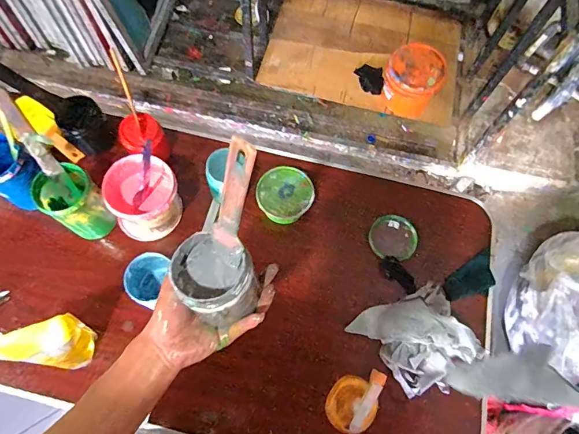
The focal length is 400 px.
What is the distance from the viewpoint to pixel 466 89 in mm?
1696

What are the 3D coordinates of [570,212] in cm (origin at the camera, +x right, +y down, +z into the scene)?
(110.6, -1.7, 158.4)

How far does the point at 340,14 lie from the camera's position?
5.874ft

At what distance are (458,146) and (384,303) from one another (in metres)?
1.093

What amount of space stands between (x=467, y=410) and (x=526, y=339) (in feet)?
2.005

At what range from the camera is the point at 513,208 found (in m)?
1.626

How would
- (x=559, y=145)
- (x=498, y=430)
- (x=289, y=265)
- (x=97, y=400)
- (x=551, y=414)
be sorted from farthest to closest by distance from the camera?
(x=559, y=145), (x=498, y=430), (x=551, y=414), (x=289, y=265), (x=97, y=400)

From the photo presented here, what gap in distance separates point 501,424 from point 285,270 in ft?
3.290

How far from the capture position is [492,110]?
1.645 meters

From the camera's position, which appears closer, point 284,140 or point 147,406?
point 147,406

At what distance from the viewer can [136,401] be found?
41.1cm

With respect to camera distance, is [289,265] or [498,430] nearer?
[289,265]

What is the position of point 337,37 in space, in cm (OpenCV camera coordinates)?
(20.8, -78.7, 175.8)

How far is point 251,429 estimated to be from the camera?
73.4 cm

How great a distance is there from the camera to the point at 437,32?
171.1cm

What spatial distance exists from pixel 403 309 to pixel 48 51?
1794 mm

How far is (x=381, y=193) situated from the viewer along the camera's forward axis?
884 millimetres

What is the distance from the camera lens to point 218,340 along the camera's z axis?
1.496ft

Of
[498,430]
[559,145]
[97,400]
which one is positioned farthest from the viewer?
[559,145]

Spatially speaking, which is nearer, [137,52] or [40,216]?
[40,216]

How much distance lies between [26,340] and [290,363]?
445 millimetres

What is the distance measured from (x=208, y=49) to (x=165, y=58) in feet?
0.664

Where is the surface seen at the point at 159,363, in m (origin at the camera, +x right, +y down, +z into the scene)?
(-0.140, 0.157, 0.431)
